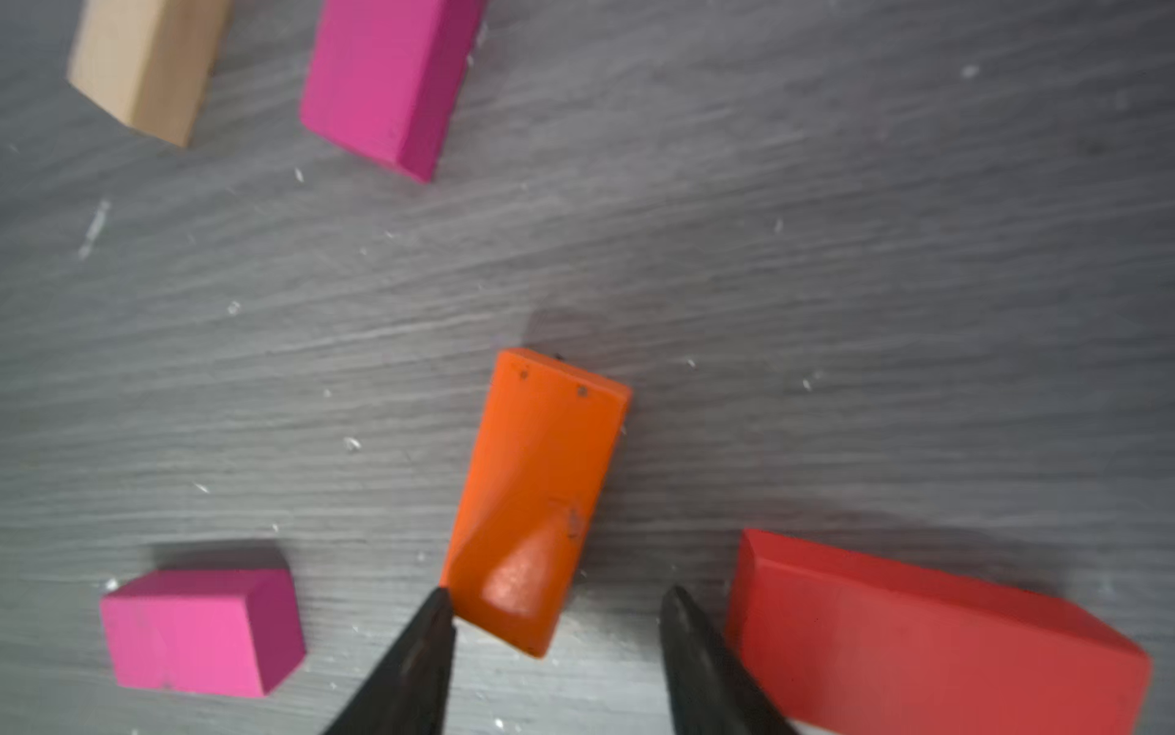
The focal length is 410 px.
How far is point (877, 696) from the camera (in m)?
0.077
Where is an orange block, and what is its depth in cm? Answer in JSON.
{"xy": [533, 501], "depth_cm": 8.6}
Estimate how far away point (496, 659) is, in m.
0.111
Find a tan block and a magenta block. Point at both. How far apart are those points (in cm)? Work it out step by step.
Tan block: pixel (146, 62), depth ≈ 10.4 cm
Magenta block: pixel (198, 629), depth ≈ 11.7 cm
Offset across the image ≈ 14.2 cm
Depth offset = 11.7 - 10.4 = 1.3 cm
Total distance = √(offset across the image² + depth offset²) = √(14.2² + 1.3²) = 14.3 cm
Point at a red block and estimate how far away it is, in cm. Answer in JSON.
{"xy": [922, 637], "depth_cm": 7.4}
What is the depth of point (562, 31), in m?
0.093
